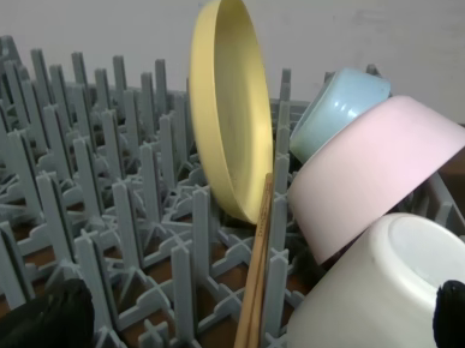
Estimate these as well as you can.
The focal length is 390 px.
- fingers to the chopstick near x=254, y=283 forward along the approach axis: 13 centimeters
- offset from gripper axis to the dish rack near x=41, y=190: left by 15 centimeters, then down by 6 centimeters
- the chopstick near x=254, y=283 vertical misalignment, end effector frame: down by 11 centimeters
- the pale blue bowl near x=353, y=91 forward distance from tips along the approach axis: 27 centimeters
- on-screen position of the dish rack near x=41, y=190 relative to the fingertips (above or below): above
